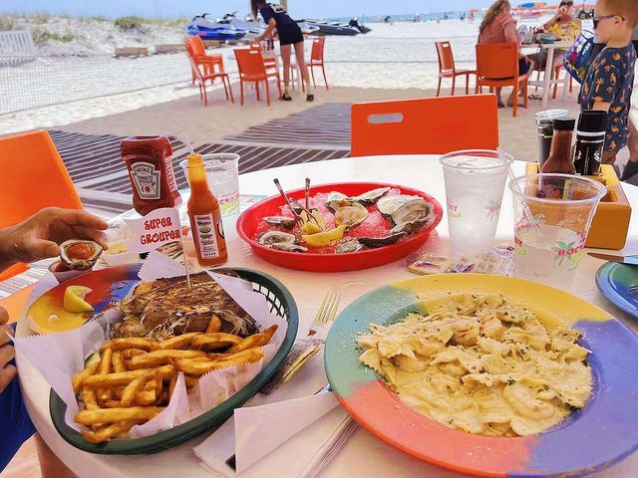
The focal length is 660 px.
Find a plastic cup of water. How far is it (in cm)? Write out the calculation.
Position in the image: (552, 225)
Edge pixels: (540, 282), (563, 174)
Apparent span = sqrt((563 - 540)^2 + (282 - 174)^2) = 110 px
Actual span ≈ 12.3 cm
Distance from the camera = focal length * actual span / apparent span = 660 * 12.3 / 110 = 73.8 cm
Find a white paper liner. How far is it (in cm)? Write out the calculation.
Position in the image: (181, 402)
Edge pixels: (34, 366), (283, 339)
Apparent span = sqrt((283 - 34)^2 + (366 - 339)^2) = 250 px
Actual span ≈ 22.5 cm
Distance from the camera = focal length * actual span / apparent span = 660 * 22.5 / 250 = 59.4 cm
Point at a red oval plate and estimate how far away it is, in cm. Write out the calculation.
Position in the image: (331, 260)
Edge pixels: (239, 234), (439, 222)
Apparent span = sqrt((439 - 239)^2 + (234 - 222)^2) = 200 px
Actual span ≈ 25.3 cm
Distance from the camera = focal length * actual span / apparent span = 660 * 25.3 / 200 = 83.5 cm
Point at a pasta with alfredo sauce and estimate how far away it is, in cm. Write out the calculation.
Position in the image: (482, 365)
Edge pixels: (357, 342), (590, 383)
Apparent span = sqrt((590 - 357)^2 + (383 - 342)^2) = 237 px
Actual span ≈ 21.6 cm
Distance from the camera = focal length * actual span / apparent span = 660 * 21.6 / 237 = 60.2 cm
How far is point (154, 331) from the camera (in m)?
0.666
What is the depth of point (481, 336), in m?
0.641
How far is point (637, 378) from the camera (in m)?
0.575
